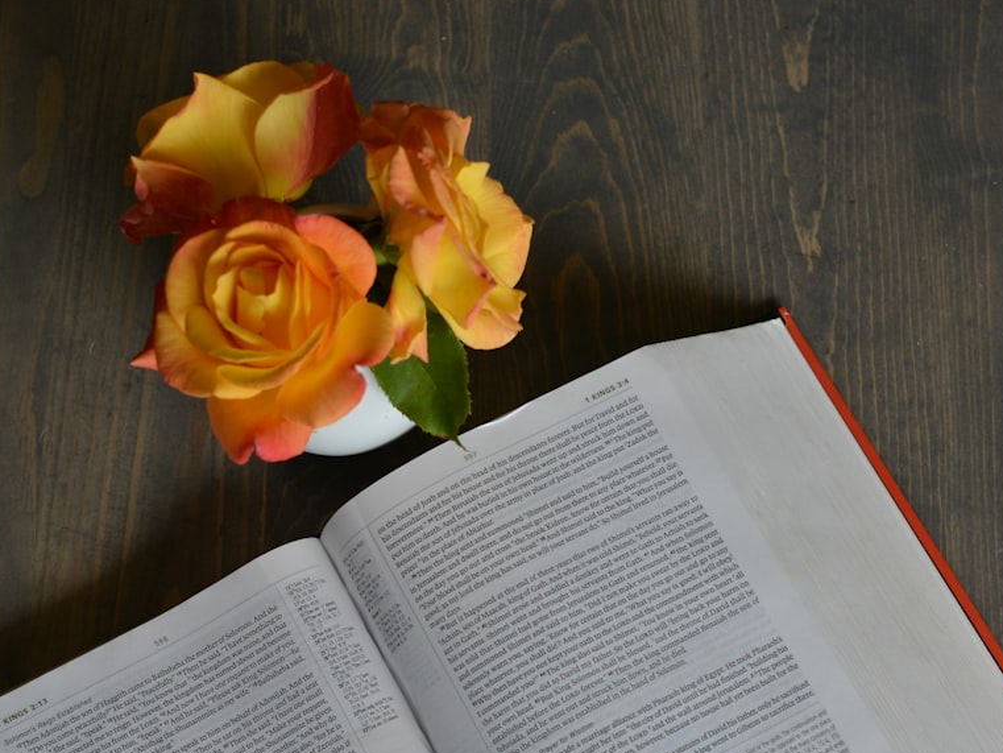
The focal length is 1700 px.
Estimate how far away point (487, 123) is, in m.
0.815
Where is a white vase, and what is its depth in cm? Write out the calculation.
Pixel: (361, 425)
Edges: (313, 452), (393, 405)
Span in the image = sqrt((393 - 313)**2 + (452 - 405)**2) = 93 px
True span ~ 3.9 cm
Depth = focal length * true span / span in the image = 1700 * 3.9 / 93 = 71.3 cm
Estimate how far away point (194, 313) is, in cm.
58.1
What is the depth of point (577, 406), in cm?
75.5
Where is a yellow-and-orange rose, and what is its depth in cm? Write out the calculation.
Pixel: (269, 325)
Edges: (243, 462), (282, 206)
Span in the image = sqrt((282 - 243)**2 + (462 - 206)**2) = 259 px
True span ~ 8.9 cm
Depth = focal length * true span / span in the image = 1700 * 8.9 / 259 = 58.4 cm
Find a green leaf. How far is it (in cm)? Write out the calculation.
Pixel: (431, 381)
Edges: (429, 302), (432, 435)
Span in the image = sqrt((432 - 429)**2 + (435 - 302)**2) = 133 px
True span ~ 5.0 cm
Depth = focal length * true span / span in the image = 1700 * 5.0 / 133 = 63.9 cm
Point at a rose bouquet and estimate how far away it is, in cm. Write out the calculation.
Pixel: (318, 263)
Edges: (140, 148), (500, 346)
Span in the image = sqrt((500 - 140)**2 + (346 - 148)**2) = 411 px
True span ~ 14.4 cm
Depth = focal length * true span / span in the image = 1700 * 14.4 / 411 = 59.6 cm
